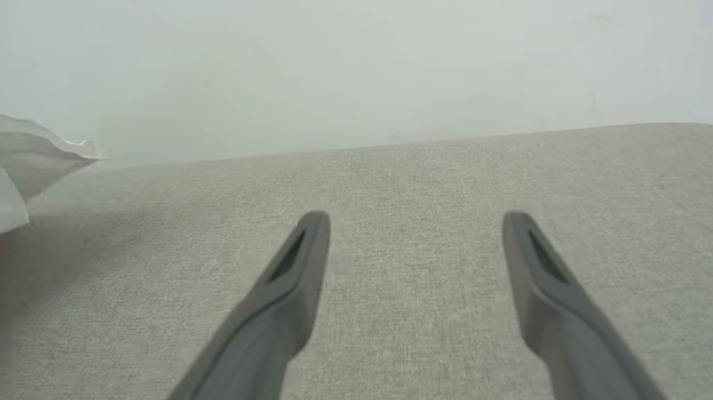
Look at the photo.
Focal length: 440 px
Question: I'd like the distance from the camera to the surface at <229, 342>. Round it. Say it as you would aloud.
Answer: three inches

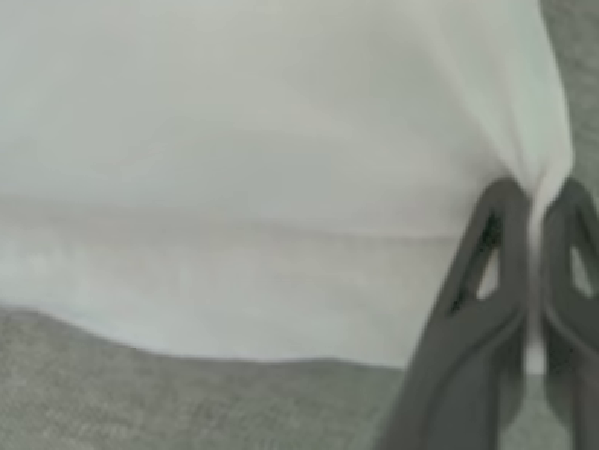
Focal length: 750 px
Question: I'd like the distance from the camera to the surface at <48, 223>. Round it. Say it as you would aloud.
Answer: five inches

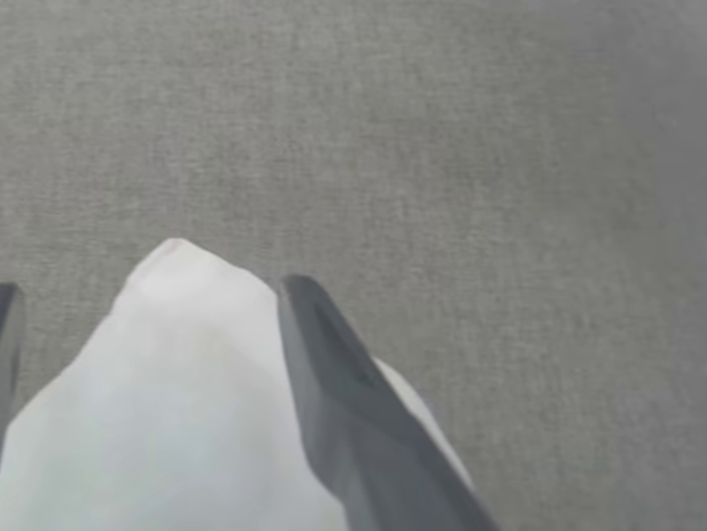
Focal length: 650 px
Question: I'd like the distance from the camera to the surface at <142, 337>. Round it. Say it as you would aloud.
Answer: seven inches

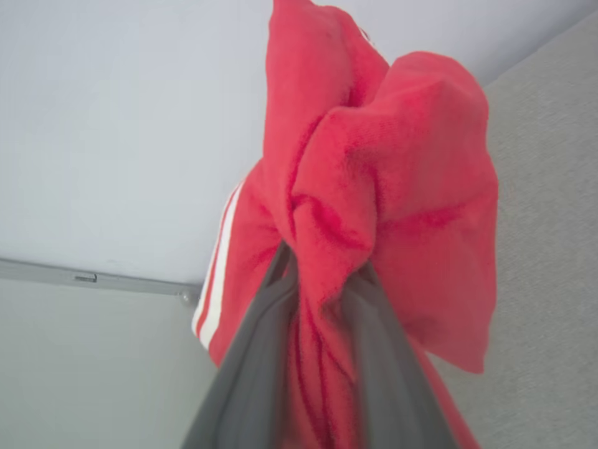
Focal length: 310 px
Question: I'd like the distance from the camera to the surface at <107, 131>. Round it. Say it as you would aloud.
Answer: seventeen inches

